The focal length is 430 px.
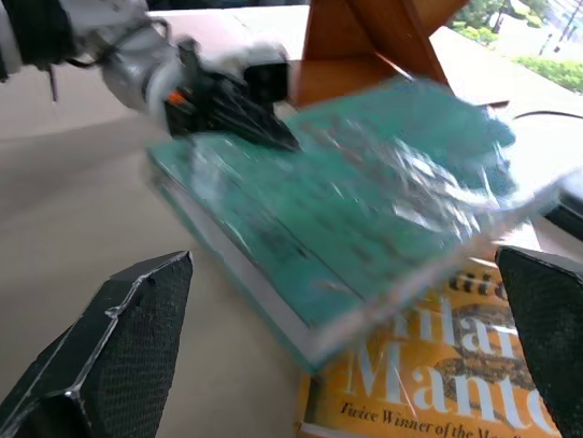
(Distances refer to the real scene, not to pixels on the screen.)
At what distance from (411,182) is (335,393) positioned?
118mm

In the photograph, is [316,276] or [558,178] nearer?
[316,276]

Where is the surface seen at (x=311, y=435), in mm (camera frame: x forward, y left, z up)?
(196, -9, -100)

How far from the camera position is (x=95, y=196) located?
31.2 centimetres

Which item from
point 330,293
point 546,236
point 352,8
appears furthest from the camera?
point 352,8

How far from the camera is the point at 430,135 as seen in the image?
0.276 meters

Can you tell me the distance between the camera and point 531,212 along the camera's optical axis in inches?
9.20

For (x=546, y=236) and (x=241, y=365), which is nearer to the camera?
(x=241, y=365)

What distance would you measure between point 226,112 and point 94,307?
8.27 inches

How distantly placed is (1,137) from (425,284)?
0.349 meters

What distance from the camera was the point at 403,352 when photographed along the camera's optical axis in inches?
8.60

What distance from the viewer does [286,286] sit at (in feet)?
0.579

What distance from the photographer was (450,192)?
23.0 centimetres

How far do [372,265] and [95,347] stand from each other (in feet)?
0.465

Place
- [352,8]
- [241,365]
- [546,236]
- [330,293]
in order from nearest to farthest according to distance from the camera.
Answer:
[330,293]
[241,365]
[546,236]
[352,8]

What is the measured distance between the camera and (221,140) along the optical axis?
9.92 inches

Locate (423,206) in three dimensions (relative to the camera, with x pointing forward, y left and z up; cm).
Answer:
(22.1, -6.9, 0.7)

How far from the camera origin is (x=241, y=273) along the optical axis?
0.622ft

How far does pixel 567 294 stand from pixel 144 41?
0.318 metres

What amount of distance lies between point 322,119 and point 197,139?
0.275 ft

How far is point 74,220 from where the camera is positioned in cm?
29.3

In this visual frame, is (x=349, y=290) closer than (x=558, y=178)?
Yes

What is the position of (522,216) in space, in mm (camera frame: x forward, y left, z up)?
(228, -126, 1)
